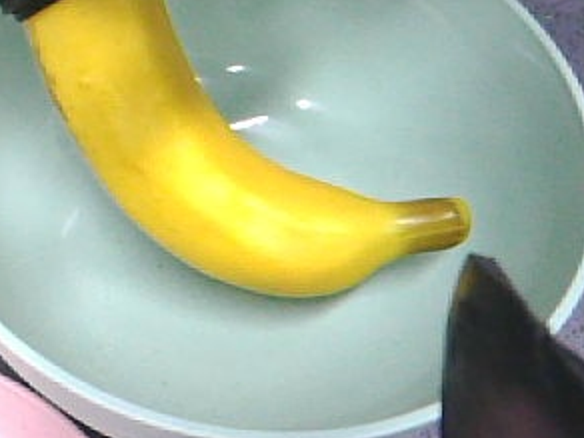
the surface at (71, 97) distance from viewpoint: 28 centimeters
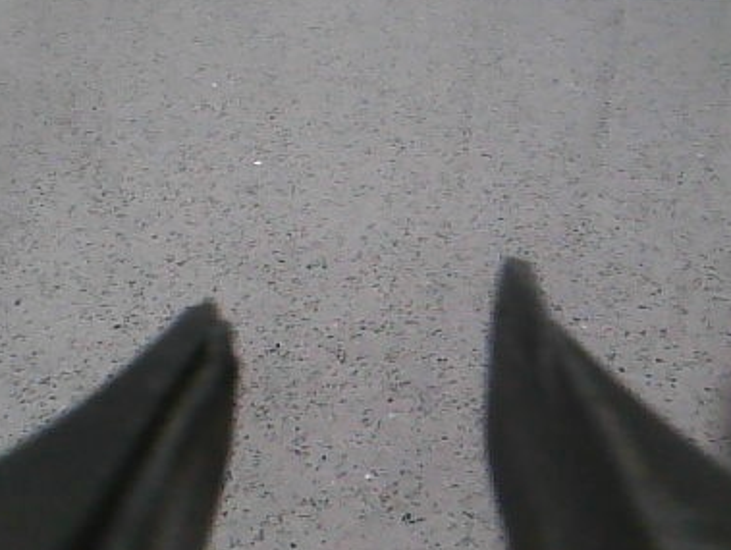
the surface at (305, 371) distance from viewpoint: 39 centimeters
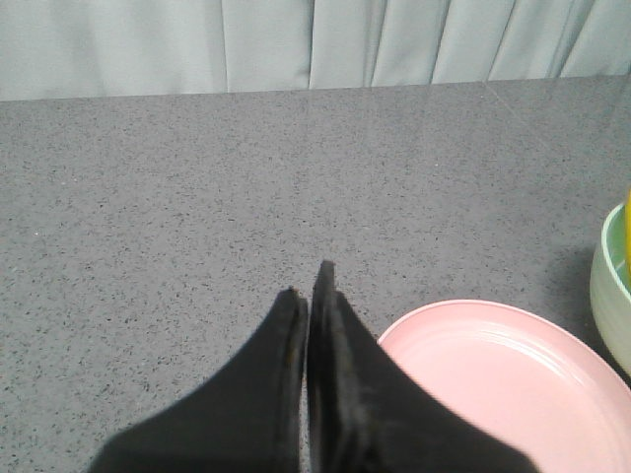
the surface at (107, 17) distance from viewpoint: 58 centimeters
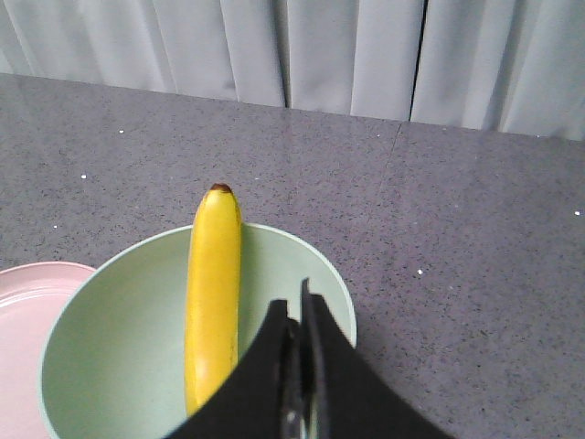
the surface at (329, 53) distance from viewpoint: 66 centimeters
